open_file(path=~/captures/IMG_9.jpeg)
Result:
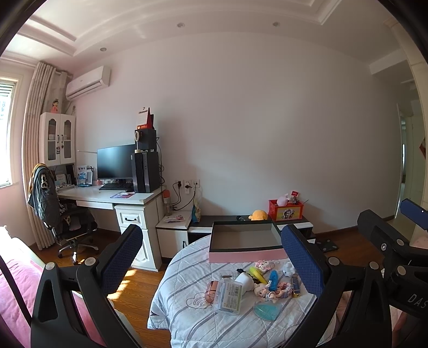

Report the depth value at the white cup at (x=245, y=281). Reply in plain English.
That's 35.9cm.
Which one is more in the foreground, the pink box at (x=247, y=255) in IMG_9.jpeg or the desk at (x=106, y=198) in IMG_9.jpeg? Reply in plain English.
The pink box is nearer.
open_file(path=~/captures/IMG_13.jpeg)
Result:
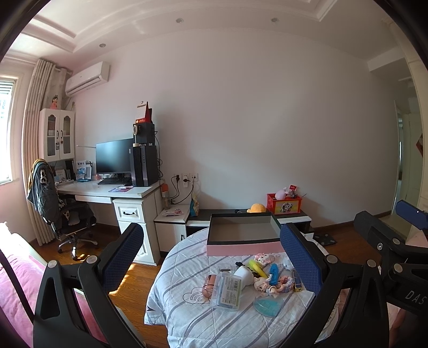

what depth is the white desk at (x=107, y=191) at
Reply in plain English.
The depth is 124.8cm.
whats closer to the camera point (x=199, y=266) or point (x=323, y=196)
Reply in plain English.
Point (x=199, y=266), it seems.
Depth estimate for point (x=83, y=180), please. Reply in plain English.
It's 169.2cm away.
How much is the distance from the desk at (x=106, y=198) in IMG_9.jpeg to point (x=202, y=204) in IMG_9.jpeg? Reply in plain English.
About 95.9cm, straight-line.
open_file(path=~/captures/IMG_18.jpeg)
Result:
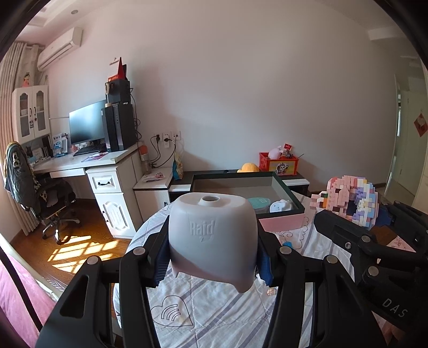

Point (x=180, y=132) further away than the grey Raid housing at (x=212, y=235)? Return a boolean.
True
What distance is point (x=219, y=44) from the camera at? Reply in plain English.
Roughly 111.7cm from the viewpoint.
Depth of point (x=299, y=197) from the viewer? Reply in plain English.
Roughly 46.9cm.
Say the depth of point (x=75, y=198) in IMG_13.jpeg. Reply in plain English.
Its depth is about 123.5cm.
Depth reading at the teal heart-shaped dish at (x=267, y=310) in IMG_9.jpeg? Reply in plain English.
Roughly 28.6cm.
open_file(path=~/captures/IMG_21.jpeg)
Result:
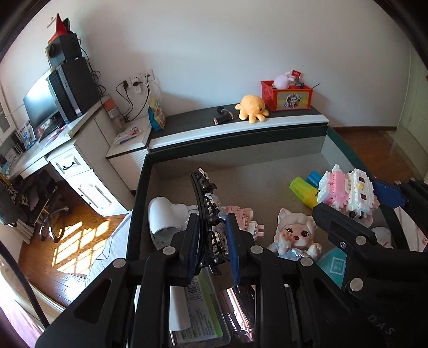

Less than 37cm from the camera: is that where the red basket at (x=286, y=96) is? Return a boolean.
False
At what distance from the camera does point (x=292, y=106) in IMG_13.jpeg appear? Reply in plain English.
Somewhere near 150.2cm.
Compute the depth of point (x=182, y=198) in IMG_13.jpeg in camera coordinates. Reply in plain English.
170.1cm from the camera.
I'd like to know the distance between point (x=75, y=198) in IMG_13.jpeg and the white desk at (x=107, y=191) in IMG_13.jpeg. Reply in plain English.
Estimated: 45.0cm.
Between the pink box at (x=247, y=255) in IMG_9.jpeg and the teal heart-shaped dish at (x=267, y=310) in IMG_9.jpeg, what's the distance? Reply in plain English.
About 22.6cm apart.
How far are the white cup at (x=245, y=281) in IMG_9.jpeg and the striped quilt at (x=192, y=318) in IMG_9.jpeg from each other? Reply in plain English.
approx 16.6cm
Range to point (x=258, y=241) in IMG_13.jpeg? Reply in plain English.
I'd estimate 48.5cm.
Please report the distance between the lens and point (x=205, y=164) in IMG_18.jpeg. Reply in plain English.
Around 153.3cm.
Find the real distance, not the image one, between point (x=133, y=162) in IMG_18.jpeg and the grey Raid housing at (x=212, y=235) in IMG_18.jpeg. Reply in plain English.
Somewhere around 131.5cm.
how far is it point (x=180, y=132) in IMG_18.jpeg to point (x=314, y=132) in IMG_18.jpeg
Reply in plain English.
Just about 134.4cm.
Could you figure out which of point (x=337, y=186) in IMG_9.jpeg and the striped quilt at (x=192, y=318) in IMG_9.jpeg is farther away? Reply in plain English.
point (x=337, y=186) in IMG_9.jpeg
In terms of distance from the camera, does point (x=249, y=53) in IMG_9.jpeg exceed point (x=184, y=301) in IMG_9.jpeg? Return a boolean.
True
